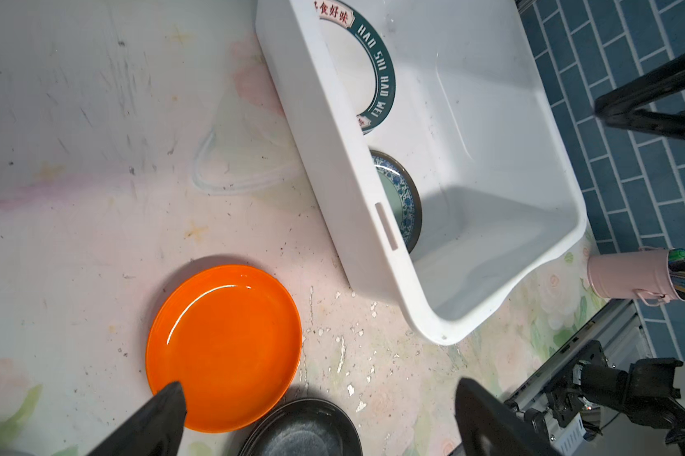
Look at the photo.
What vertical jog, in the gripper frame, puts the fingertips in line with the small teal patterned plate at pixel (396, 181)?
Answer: 1.2 inches down.
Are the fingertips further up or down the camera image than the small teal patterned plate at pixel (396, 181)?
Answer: Down.
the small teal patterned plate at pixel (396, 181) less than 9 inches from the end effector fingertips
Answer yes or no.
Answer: No.
